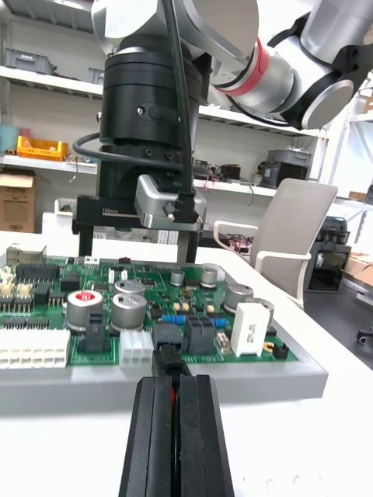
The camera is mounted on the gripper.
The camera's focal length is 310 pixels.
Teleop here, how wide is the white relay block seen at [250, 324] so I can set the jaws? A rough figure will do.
0.02 meters
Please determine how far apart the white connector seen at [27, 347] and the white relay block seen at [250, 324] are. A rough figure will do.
0.11 meters
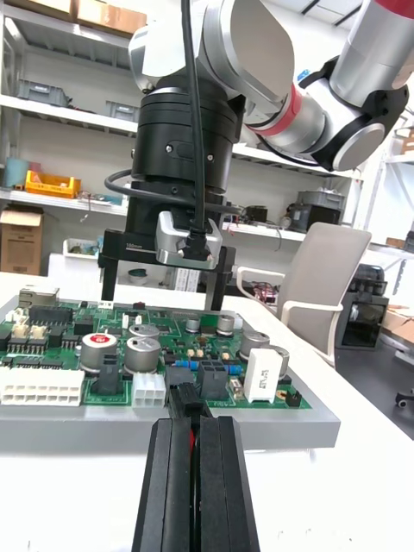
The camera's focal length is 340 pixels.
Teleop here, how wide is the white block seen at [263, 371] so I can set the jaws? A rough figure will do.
0.02 meters
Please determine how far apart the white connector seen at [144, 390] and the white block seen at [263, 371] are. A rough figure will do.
0.06 meters
